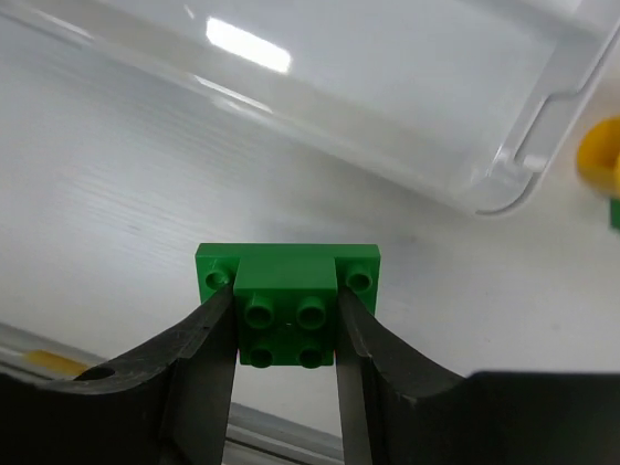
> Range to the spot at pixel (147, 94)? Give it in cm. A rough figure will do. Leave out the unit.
21
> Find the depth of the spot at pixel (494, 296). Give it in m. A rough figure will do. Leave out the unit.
0.24
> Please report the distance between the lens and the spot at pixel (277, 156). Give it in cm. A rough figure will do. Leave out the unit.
22
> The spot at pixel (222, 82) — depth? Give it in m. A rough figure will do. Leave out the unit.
0.20
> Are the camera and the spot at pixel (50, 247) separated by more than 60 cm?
no
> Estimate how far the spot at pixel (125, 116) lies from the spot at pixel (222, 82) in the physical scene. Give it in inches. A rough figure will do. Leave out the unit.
2
